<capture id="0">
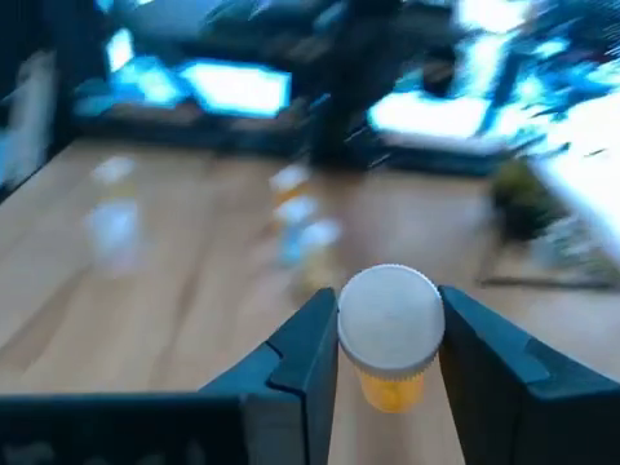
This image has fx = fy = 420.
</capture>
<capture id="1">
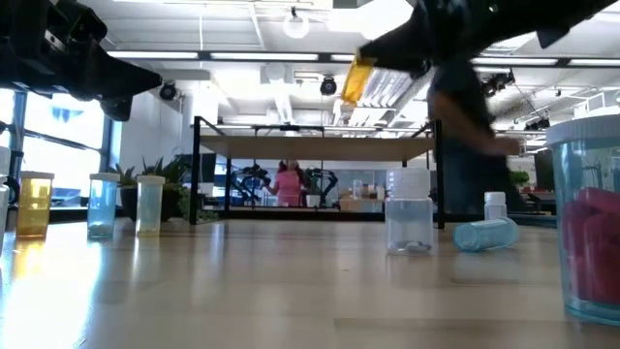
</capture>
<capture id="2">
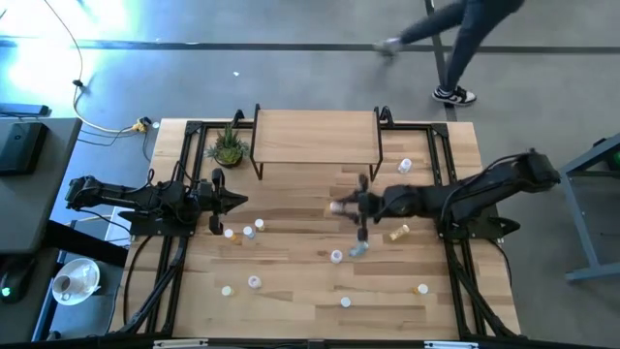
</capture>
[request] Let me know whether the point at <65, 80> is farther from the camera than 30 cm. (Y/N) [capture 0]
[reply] Y
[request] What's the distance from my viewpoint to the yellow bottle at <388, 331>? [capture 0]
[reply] 9.2 cm
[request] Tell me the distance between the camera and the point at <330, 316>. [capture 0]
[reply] 8.7 cm
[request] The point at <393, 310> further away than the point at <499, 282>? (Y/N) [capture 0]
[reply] N
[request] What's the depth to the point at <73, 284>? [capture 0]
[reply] 38.1 cm
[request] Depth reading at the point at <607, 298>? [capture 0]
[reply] 41.6 cm
